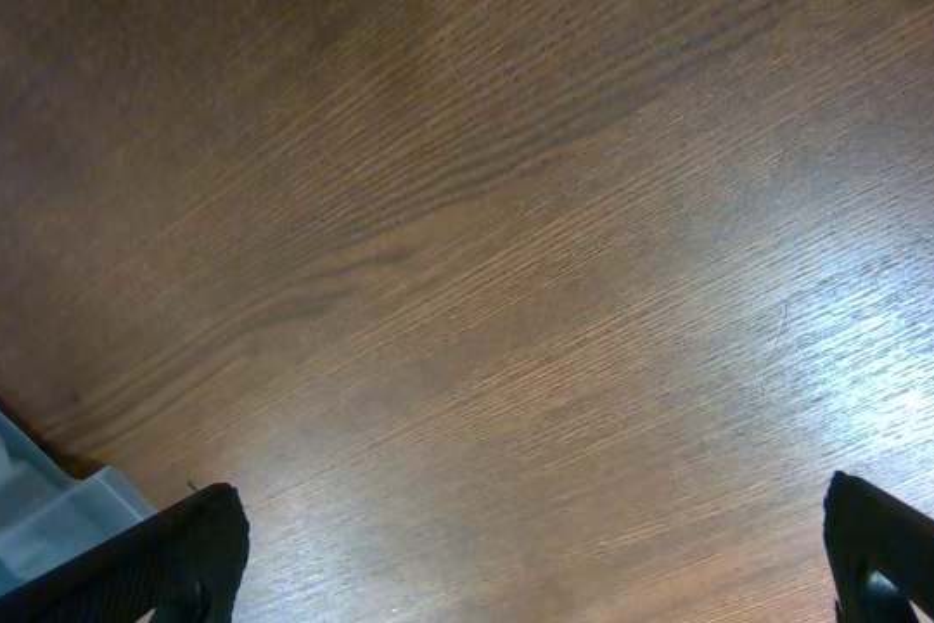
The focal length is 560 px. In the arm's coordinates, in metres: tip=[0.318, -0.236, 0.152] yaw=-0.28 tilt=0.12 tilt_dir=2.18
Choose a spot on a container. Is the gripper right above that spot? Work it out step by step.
Container: pixel (35, 518)
Going straight down, the gripper lands at: (548, 263)
Gap right in the image: about -0.280 m
Gap up in the image: about -0.151 m
Image right, in the arm's axes = (cos(yaw), sin(yaw)) = (cos(-0.28), sin(-0.28)) = (0.961, -0.276)
Image up, in the arm's axes = (-sin(yaw), cos(yaw)) = (0.276, 0.961)
Move = gap right * image right + gap up * image up = -0.280 * (0.961, -0.276) + (-0.151) * (0.276, 0.961) = (-0.311, -0.068) m
Target = tip + move = (0.318, -0.236) + (-0.311, -0.068) = (0.007, -0.304) m
Length of the move = sqrt((-0.311)^2 + (-0.068)^2) = 0.318 m
Lined up (within 0.02 m)? 0.318 >= 0.02, so no
